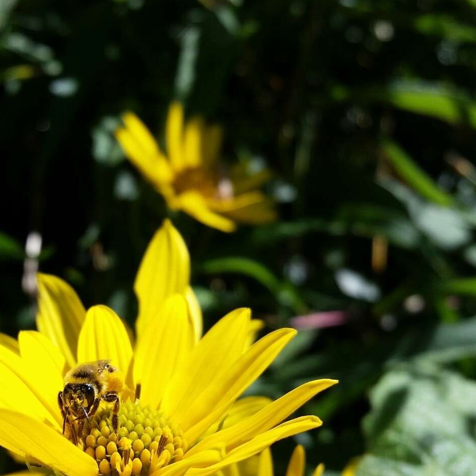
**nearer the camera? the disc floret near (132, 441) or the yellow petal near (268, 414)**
The yellow petal.

